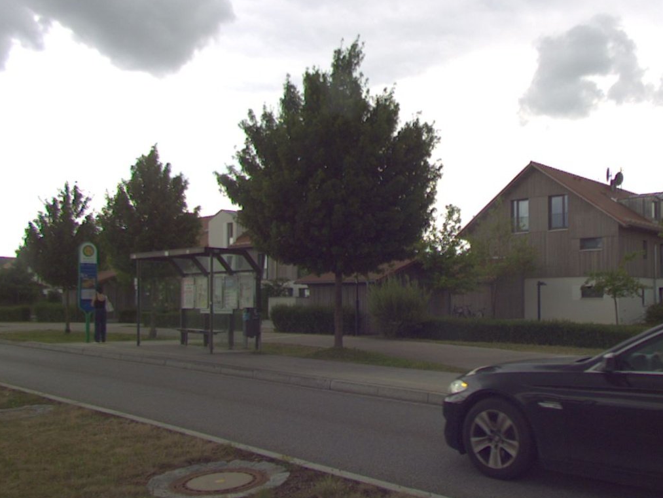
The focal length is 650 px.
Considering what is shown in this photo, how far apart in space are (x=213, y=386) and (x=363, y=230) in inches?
182

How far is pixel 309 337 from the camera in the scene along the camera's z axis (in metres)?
24.6

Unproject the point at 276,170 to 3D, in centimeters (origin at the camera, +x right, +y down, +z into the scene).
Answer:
(-126, -180, 1569)

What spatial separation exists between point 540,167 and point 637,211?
7.31m

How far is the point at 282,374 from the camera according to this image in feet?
38.6

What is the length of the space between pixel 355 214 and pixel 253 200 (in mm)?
2368

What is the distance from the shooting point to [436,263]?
2655cm

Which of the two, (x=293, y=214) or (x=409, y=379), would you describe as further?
(x=293, y=214)

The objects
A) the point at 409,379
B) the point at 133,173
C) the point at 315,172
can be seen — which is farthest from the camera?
the point at 133,173

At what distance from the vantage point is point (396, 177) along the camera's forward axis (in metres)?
15.5

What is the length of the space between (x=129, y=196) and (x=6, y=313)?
33.5 meters

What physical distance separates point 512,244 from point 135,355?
24.6m

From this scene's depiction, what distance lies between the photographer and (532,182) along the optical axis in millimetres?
41233

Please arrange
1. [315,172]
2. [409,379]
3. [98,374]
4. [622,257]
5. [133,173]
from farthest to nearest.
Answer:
[622,257], [133,173], [315,172], [98,374], [409,379]

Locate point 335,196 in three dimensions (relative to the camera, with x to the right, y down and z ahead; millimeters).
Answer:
(93, -1024, 13311)

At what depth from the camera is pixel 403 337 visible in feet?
71.4

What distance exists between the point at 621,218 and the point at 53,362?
31568 mm

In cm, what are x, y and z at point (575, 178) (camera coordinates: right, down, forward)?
(1628, -459, 4244)

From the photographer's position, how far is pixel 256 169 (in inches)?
603

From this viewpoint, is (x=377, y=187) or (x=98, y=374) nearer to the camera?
(x=98, y=374)

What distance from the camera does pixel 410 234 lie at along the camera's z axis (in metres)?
14.6

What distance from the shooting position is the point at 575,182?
138ft
